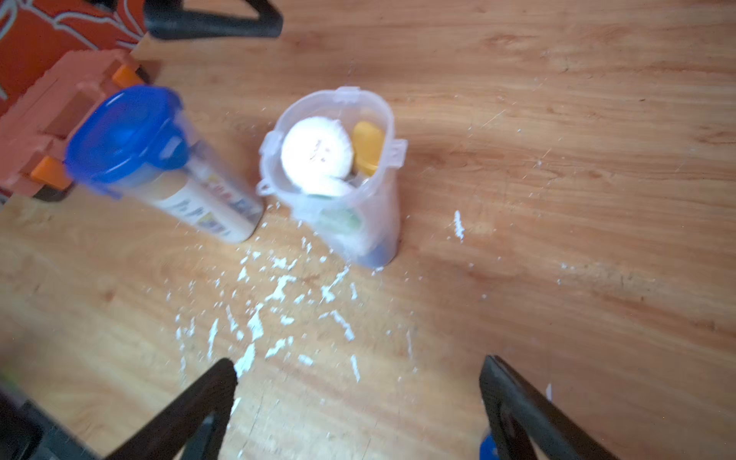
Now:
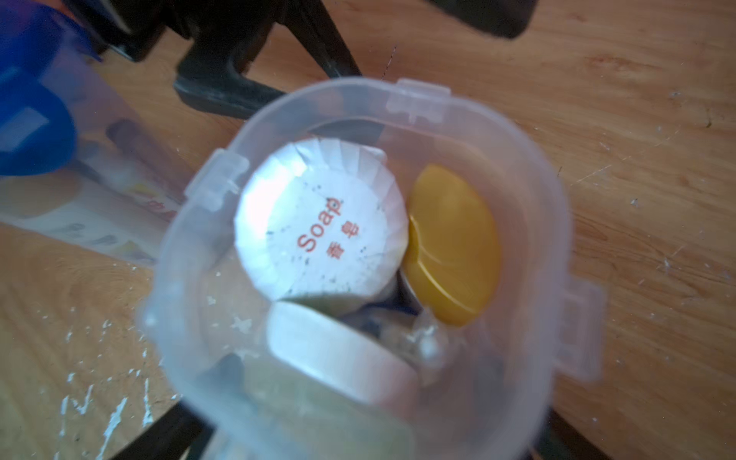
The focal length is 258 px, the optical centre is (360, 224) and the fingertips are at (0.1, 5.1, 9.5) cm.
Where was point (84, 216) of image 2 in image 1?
[190, 195]
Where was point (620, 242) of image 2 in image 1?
[511, 156]
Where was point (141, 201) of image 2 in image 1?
[212, 186]
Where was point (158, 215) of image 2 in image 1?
[220, 197]
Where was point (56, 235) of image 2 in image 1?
[172, 212]
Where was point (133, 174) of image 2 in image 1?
[208, 170]
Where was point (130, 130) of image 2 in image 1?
[202, 146]
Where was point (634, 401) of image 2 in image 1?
[521, 242]
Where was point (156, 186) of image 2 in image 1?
[219, 176]
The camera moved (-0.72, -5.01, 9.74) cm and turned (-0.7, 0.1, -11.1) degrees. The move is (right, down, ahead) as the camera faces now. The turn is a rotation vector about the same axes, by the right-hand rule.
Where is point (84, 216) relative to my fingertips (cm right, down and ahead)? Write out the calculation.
In image 1: (190, 195)
Lens distortion: small
Without the rotation = (190, 195) rotated by (0.7, -0.1, 11.1) degrees = (198, 159)
Shift in x = 198 - 84 = 114 px
Pixels from centre = 198 - 360 = -162 px
Depth = (focal length · move right - pixels from centre · move ahead) / shift = (258 · (-0.72) - (-162) · 9.74) / 114 = (-185.76 - (-1577.88)) / 114 = 1392.12 / 114 = 12.2 cm
Right of the camera = (x - centre x) · depth / focal length = (84 - 360) · 12.2 / 258 = -13.1 cm
Down from the camera = (y - centre y) · depth / focal length = (216 - 224) · 12.2 / 258 = -0.4 cm
Offset = (right, down, depth) - fingertips = (-13.1, -0.4, 12.2) - (0.1, 5.1, 9.5) = (-13.2, -5.5, 2.7) cm
Between the fingers? no
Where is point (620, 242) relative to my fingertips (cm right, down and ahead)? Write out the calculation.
In image 1: (511, 156)
Lens distortion: small
Without the rotation = (511, 156) rotated by (0.7, -0.1, 11.1) degrees = (521, 183)
Shift in x = 521 - 620 = -99 px
Pixels from centre = 521 - 360 = 161 px
Depth = (focal length · move right - pixels from centre · move ahead) / shift = (258 · (-0.72) - 161 · 9.74) / (-99) = (-185.76 - 1568.14) / (-99) = -1753.9 / (-99) = 17.7 cm
Right of the camera = (x - centre x) · depth / focal length = (620 - 360) · 17.7 / 258 = 17.8 cm
Down from the camera = (y - centre y) · depth / focal length = (242 - 224) · 17.7 / 258 = 1.2 cm
Offset = (right, down, depth) - fingertips = (17.8, 1.2, 17.7) - (0.1, 5.1, 9.5) = (17.7, -3.9, 8.2) cm
Between the fingers? no
